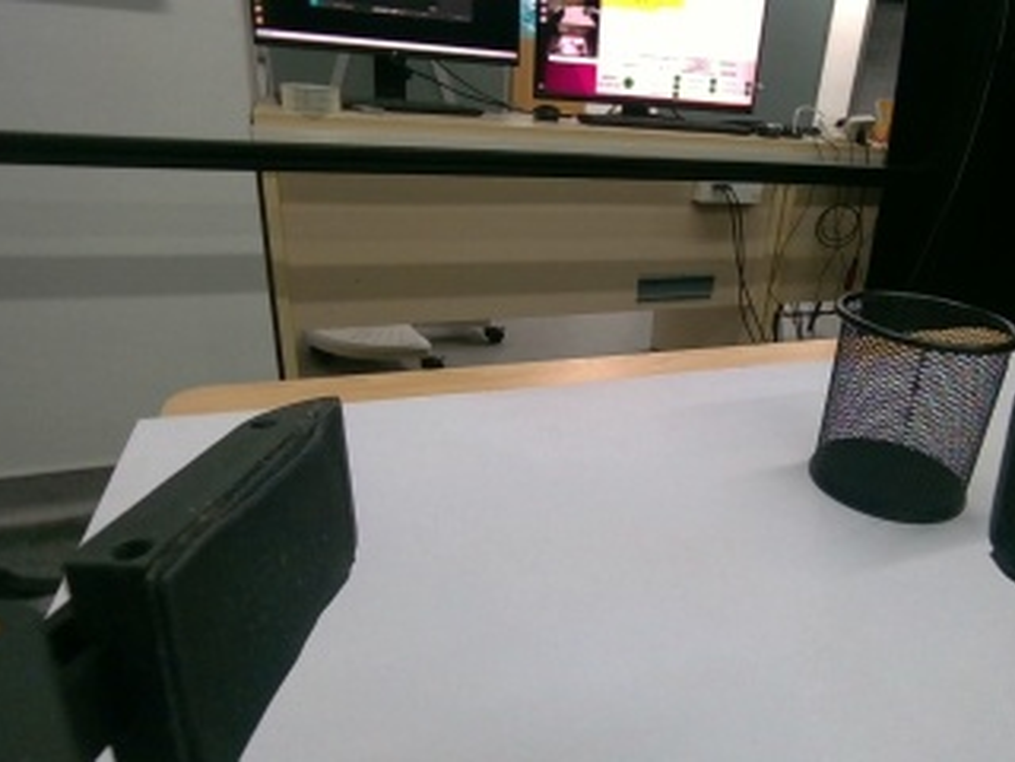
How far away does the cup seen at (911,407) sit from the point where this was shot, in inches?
12.8 inches
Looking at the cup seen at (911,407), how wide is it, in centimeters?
7.4 centimeters
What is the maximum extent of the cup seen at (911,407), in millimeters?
125 millimeters
